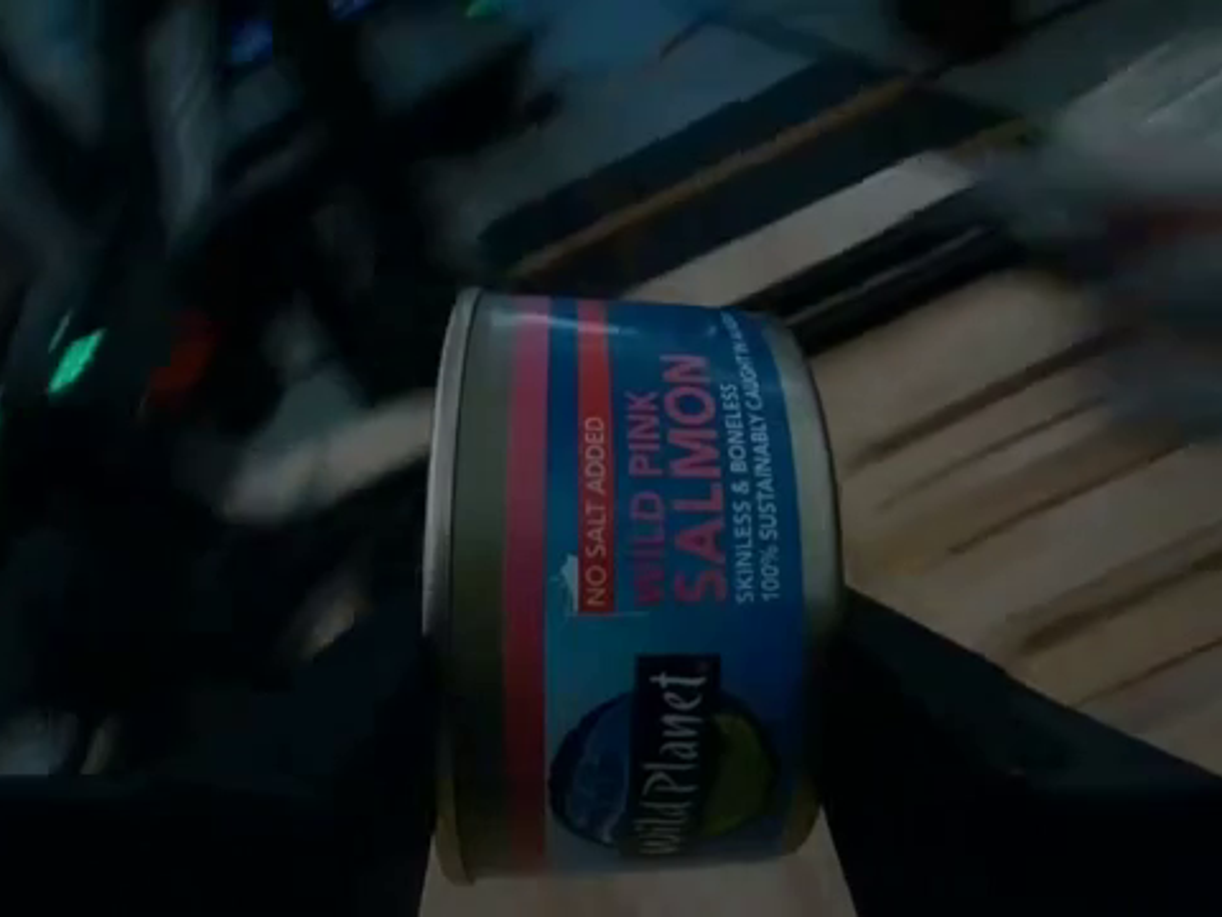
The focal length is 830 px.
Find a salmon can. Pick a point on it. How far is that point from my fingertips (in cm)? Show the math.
Where the fingertips would meet: at (625, 603), depth ≈ 10.9 cm
Salmon can: at (632, 612), depth ≈ 7.9 cm
Forward = object depth - fingertip depth = 7.9 - 10.9 = -3.0 cm
Right of the fingertips ≈ -0.2 cm
Down from the fingertips ≈ -0.4 cm
Total distance = √(forward² + right² + down²) = √((-3.0)² + (-0.2)² + (-0.4)²) = 3.0 cm
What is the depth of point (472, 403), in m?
0.087
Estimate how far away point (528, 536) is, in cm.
8.1
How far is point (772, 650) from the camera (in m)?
0.081
